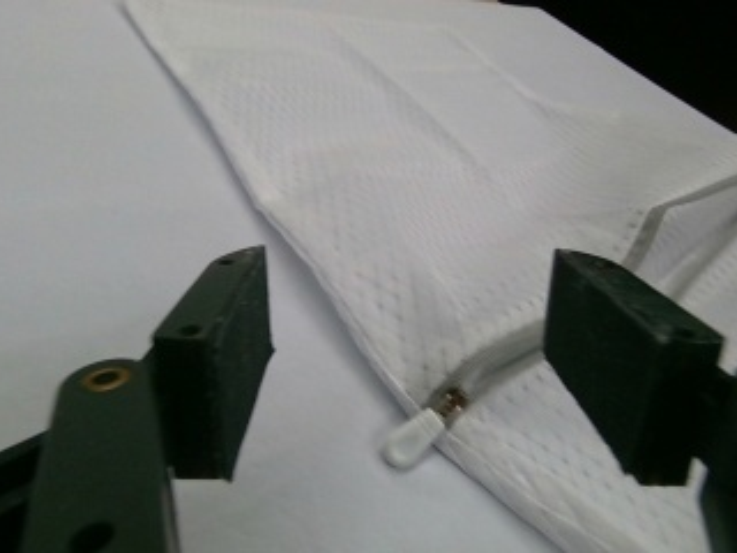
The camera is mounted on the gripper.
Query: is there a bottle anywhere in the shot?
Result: No, there's no bottle in view.
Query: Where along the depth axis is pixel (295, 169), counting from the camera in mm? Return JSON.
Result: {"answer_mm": 239}
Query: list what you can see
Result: White mesh fabric, a zipper with a white pull, a white surface and two dark gripper fingers.
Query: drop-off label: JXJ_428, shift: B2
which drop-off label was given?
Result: JXJ_428
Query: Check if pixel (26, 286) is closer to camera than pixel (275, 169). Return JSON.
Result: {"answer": true}
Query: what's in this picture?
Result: A white mesh fabric item with a zipper lies on a white surface between two dark gripper fingers.
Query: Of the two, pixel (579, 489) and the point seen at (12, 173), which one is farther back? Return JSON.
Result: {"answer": "point seen at (12, 173)"}
